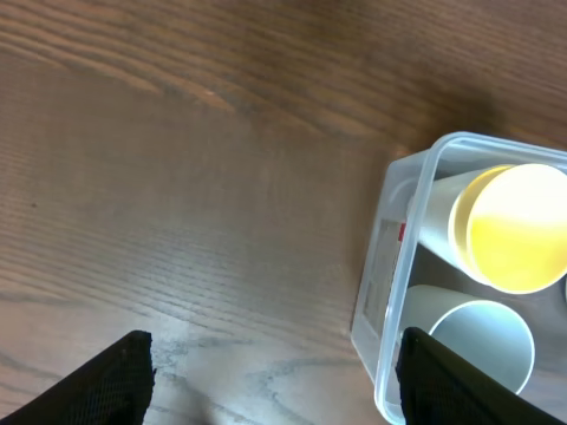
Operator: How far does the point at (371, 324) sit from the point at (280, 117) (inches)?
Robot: 7.0 in
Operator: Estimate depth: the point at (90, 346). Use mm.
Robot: 310 mm
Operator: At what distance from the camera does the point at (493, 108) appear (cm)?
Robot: 33.7 cm
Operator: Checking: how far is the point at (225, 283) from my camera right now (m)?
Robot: 0.320 m
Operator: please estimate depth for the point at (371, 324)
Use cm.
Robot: 28.6 cm
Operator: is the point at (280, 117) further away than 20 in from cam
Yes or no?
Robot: no
